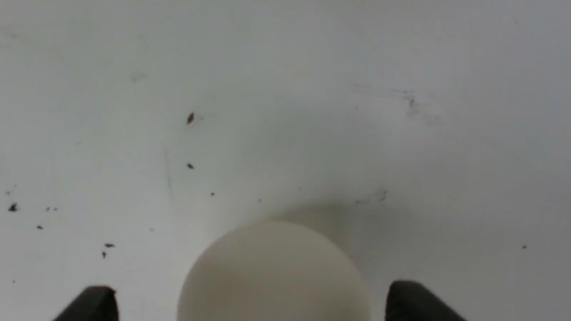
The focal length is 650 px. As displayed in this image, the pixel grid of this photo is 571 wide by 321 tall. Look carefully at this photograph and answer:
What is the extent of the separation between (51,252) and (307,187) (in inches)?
2.44

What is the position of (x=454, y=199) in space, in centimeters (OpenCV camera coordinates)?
(3.9, 0.9, 15.5)

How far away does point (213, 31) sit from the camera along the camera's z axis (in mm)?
141

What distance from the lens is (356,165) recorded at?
15.1cm

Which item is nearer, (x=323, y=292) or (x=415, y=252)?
(x=323, y=292)

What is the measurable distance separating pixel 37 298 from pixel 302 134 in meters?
0.074

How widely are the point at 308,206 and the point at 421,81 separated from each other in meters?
0.038

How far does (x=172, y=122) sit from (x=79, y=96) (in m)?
0.021

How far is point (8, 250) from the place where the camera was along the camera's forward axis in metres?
0.147

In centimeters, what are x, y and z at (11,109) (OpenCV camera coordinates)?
(-6.1, -1.1, 14.0)

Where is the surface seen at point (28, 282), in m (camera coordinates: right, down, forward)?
(-0.061, 0.029, 0.150)

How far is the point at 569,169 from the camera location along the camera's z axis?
0.156 meters

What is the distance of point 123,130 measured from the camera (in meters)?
0.143

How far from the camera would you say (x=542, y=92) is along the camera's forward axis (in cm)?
15.1

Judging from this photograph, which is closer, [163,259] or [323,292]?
[323,292]

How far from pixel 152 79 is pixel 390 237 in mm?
67

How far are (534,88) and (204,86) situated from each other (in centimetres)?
7.4

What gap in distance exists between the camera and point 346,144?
14.9cm

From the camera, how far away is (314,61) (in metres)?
0.144

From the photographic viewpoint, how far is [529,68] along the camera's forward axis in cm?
14.9
